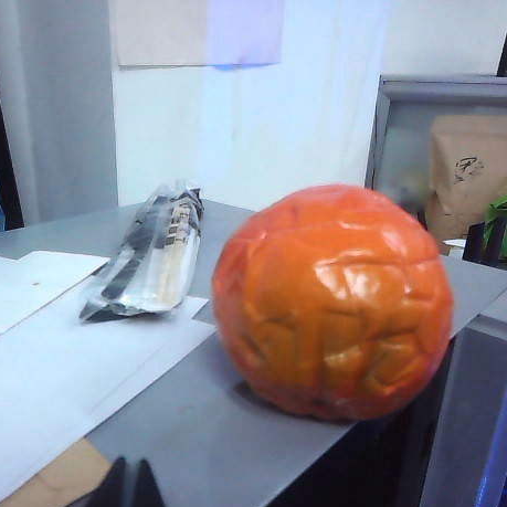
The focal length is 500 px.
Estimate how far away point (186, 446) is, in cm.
15.7
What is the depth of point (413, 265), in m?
0.140
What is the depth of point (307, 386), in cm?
14.7
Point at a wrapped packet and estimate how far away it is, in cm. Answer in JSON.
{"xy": [148, 253], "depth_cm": 29.7}
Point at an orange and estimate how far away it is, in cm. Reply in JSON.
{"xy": [331, 300], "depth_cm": 13.6}
